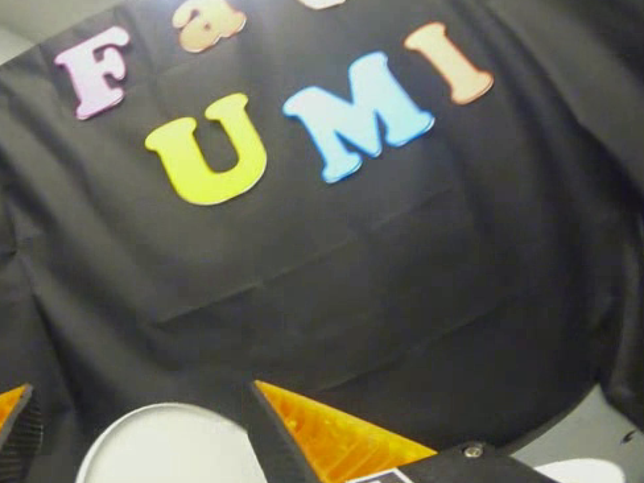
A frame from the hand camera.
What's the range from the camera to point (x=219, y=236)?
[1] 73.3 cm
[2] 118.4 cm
[2]
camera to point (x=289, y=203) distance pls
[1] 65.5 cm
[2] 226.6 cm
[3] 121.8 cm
[3]
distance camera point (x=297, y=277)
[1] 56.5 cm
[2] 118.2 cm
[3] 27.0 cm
[2]
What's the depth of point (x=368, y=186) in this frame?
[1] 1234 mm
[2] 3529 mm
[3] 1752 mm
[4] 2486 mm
[1]
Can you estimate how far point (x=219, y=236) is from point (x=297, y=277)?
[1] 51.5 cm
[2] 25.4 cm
[2]
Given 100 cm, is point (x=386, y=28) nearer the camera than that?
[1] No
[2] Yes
[1]
